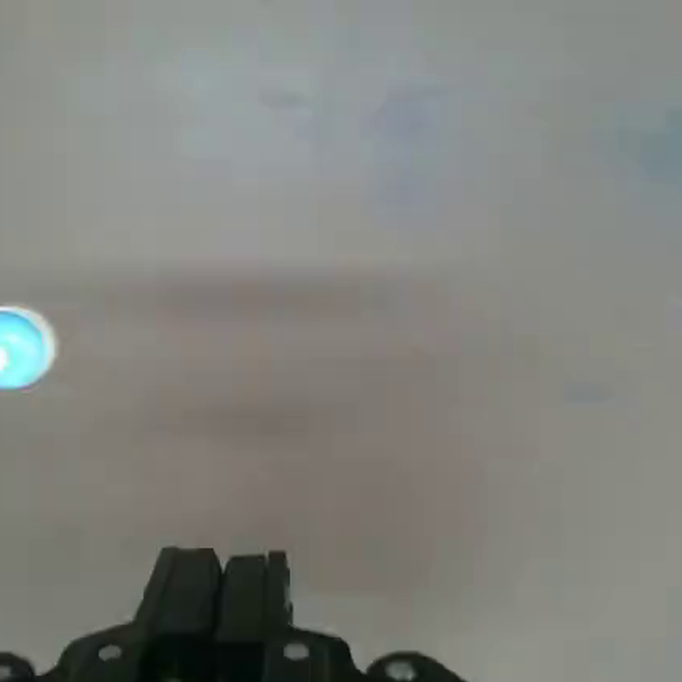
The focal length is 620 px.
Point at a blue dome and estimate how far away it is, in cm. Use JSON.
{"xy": [8, 343], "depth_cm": 44.4}
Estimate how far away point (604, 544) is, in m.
0.54
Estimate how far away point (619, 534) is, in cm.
53.8
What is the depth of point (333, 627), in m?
0.56
